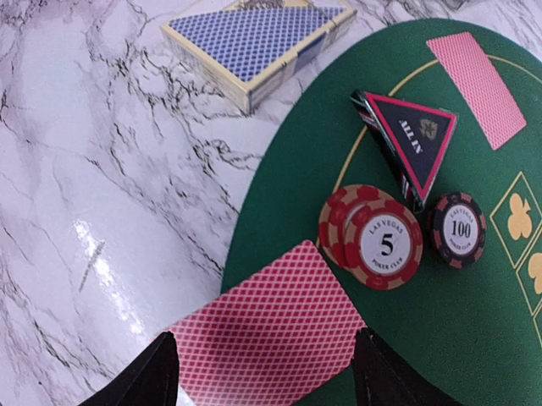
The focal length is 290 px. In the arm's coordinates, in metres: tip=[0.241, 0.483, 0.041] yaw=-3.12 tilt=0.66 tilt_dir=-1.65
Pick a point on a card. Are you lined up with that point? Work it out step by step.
Card: pixel (275, 337)
Spot straight below the gripper: (261, 330)
Offset right in the image ≈ 0.007 m
Offset up in the image ≈ -0.004 m
Image right, in the arm's axes = (cos(yaw), sin(yaw)) = (cos(-3.12), sin(-3.12)) = (-1.000, -0.022)
Image up, in the arm's axes = (-sin(yaw), cos(yaw)) = (0.022, -1.000)
Move = offset right * image right + offset up * image up = 0.007 * (-1.000, -0.022) + (-0.004) * (0.022, -1.000) = (-0.007, 0.004) m
New position = tip + move = (0.241, 0.483) + (-0.007, 0.004) = (0.234, 0.487) m
Length of the move = sqrt((-0.007)^2 + 0.004^2) = 0.008 m
Lined up (within 0.02 m)? 0.008 < 0.02, so yes
